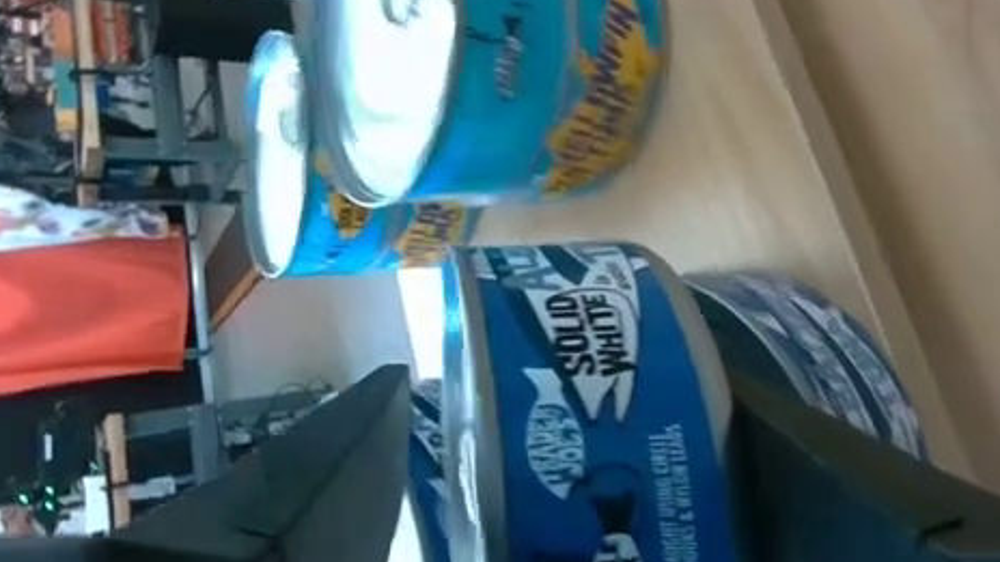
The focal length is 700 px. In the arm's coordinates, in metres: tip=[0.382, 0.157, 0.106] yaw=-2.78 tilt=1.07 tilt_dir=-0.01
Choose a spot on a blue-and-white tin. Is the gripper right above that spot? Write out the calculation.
Blue-and-white tin: at (591, 446)
Spot straight below the gripper: (946, 349)
Error right in the picture ≈ 0.023 m (as if seen from straight overhead; perspective puts the point's pixel left of the landing spot)
Error up in the picture ≈ 0.000 m
Picture right, in the arm's axes = (cos(yaw), sin(yaw)) = (cos(-2.78), sin(-2.78)) = (-0.935, -0.354)
Picture up, in the arm's axes = (-sin(yaw), cos(yaw)) = (0.354, -0.935)
Move = error right · picture right + error up · picture up = 0.023 · (-0.935, -0.354) + 0.000 · (0.354, -0.935) = (-0.022, -0.008) m
New position = tip + move = (0.382, 0.157) + (-0.022, -0.008) = (0.360, 0.149) m
Length of the move = √((-0.022)² + (-0.008)²) = 0.023 m
Lined up (within 0.02 m)? 0.023 ≥ 0.02, so no
